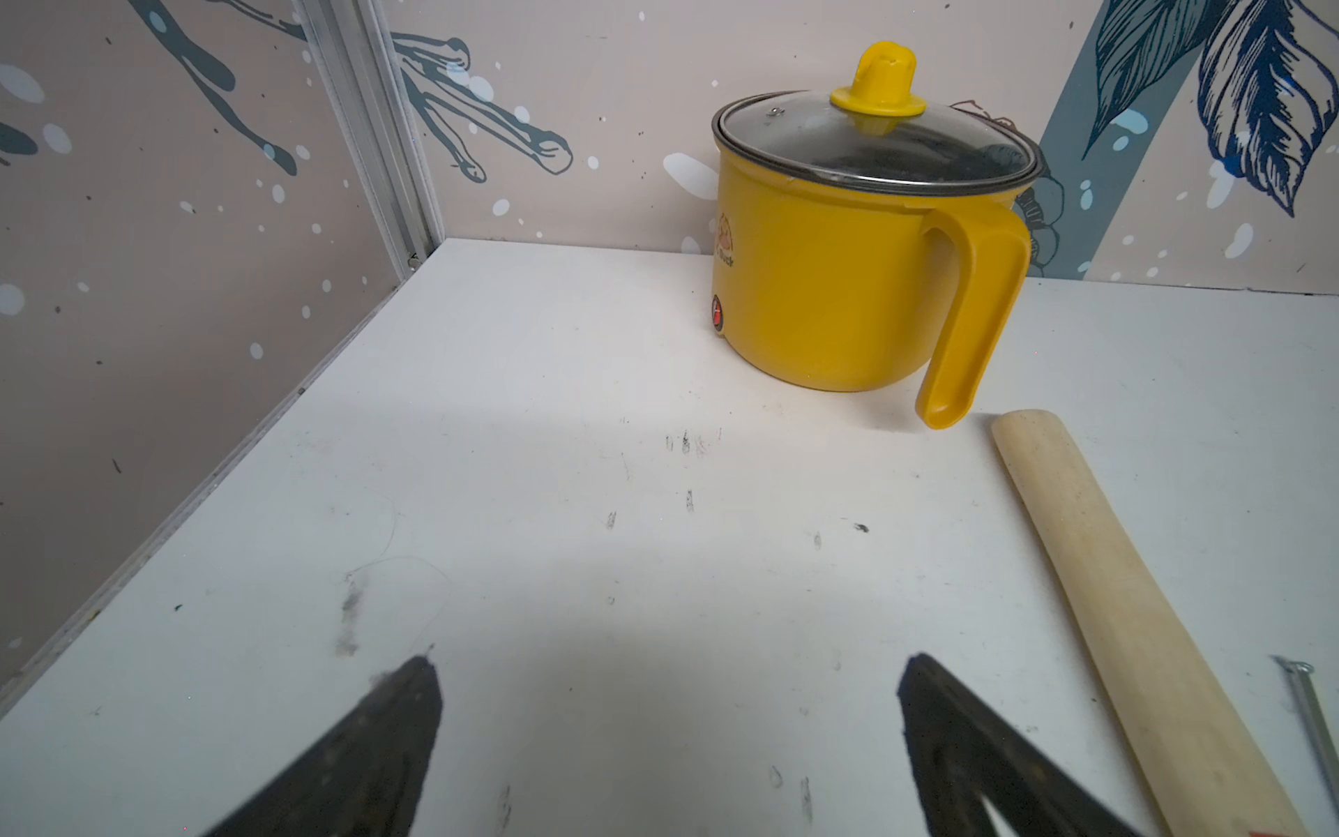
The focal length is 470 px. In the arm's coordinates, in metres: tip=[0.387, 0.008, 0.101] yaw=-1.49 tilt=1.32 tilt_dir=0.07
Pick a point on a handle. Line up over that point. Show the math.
Handle: at (1215, 789)
Going straight down, the gripper lands at: (660, 794)
Offset right in the image ≈ 0.172 m
Offset up in the image ≈ -0.003 m
Image right, in the arm's axes = (cos(yaw), sin(yaw)) = (cos(-1.49), sin(-1.49)) = (0.081, -0.997)
Image up, in the arm's axes = (-sin(yaw), cos(yaw)) = (0.997, 0.081)
Move = offset right × image right + offset up × image up = 0.172 × (0.081, -0.997) + (-0.003) × (0.997, 0.081) = (0.011, -0.172) m
New position = tip + move = (0.387, 0.008) + (0.011, -0.172) = (0.398, -0.164) m
Distance to move = √(0.011² + (-0.172)²) = 0.172 m
Lined up already (within 0.02 m)? 0.172 ≥ 0.02, so no
